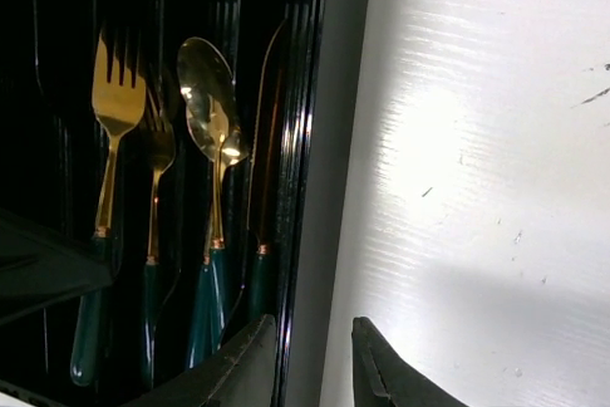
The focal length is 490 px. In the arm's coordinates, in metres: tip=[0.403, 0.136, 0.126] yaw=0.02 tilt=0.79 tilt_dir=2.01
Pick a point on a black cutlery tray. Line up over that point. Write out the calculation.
Black cutlery tray: at (20, 155)
Where the gripper would land: (402, 270)
Gap right in the picture ≈ -0.238 m
Gap up in the picture ≈ 0.061 m
Picture right, in the arm's axes = (cos(yaw), sin(yaw)) = (cos(0.02), sin(0.02)) = (1.000, 0.020)
Picture up, in the arm's axes = (-sin(yaw), cos(yaw)) = (-0.020, 1.000)
Move = gap right · picture right + gap up · picture up = -0.238 · (1.000, 0.020) + 0.061 · (-0.020, 1.000) = (-0.239, 0.056) m
Goal = tip + move = (0.403, 0.136) + (-0.239, 0.056) = (0.164, 0.192) m
Distance to move = √((-0.239)² + 0.056²) = 0.245 m
Lined up to begin with (within 0.02 m)? 0.245 ≥ 0.02, so no
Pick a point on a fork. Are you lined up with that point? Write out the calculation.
Fork: at (117, 88)
Where the gripper would land: (402, 270)
Gap right in the picture ≈ -0.134 m
Gap up in the picture ≈ 0.089 m
Picture right, in the arm's axes = (cos(yaw), sin(yaw)) = (cos(0.02), sin(0.02)) = (1.000, 0.020)
Picture up, in the arm's axes = (-sin(yaw), cos(yaw)) = (-0.020, 1.000)
Move = gap right · picture right + gap up · picture up = -0.134 · (1.000, 0.020) + 0.089 · (-0.020, 1.000) = (-0.136, 0.086) m
Goal = tip + move = (0.403, 0.136) + (-0.136, 0.086) = (0.267, 0.222) m
Distance to move = √((-0.136)² + 0.086²) = 0.161 m
Lined up (within 0.02 m)? 0.161 ≥ 0.02, so no
